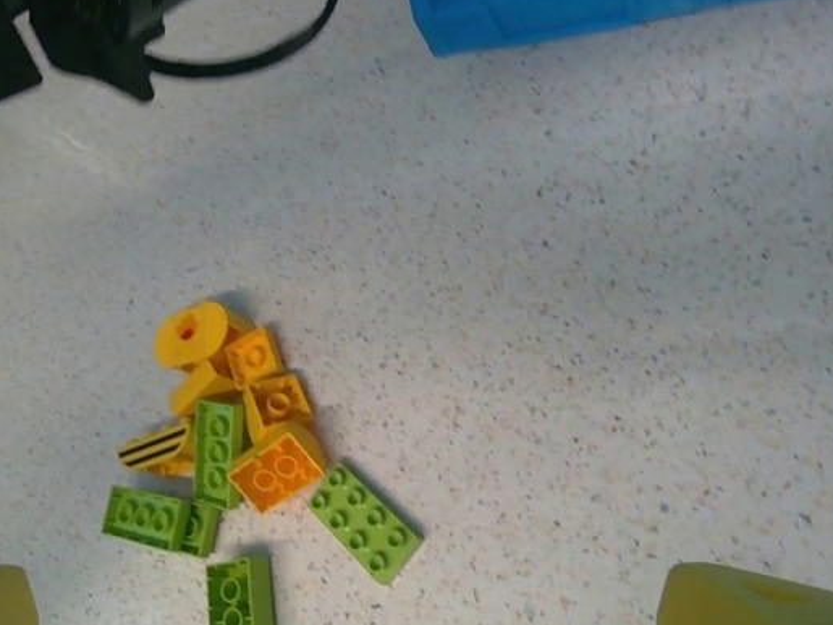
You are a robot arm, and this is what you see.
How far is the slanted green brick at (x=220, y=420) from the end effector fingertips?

0.30 meters

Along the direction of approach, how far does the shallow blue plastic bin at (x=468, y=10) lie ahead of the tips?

0.32 meters

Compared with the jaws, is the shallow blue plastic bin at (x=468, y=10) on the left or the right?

Right

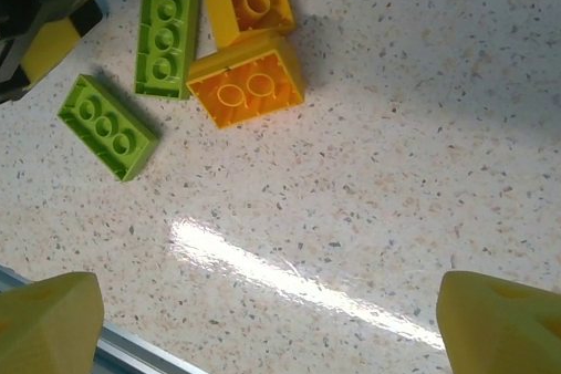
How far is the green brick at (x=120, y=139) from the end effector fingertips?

0.18 meters

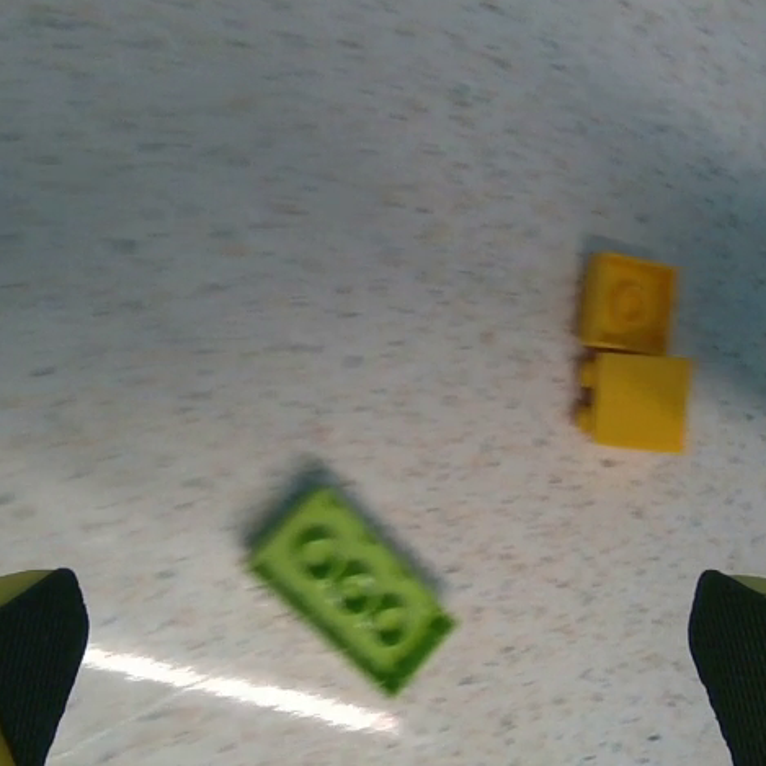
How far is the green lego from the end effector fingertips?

0.10 meters

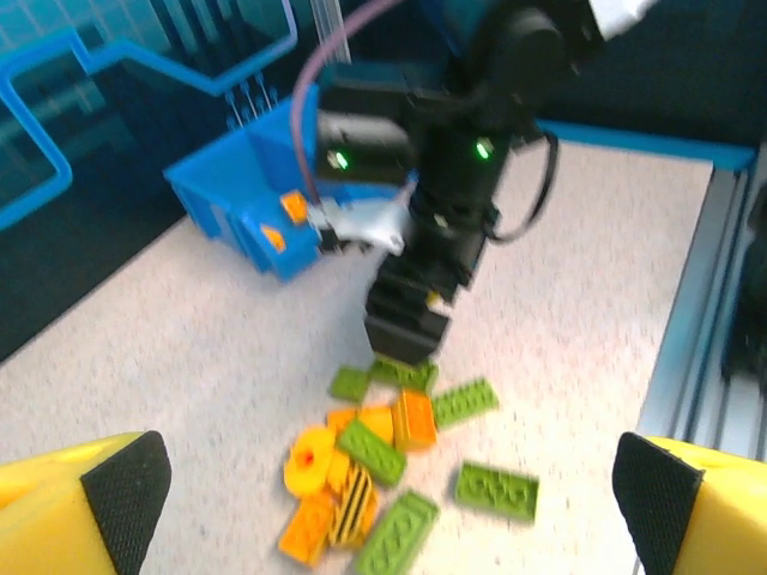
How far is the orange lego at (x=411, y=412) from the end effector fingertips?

0.34 meters

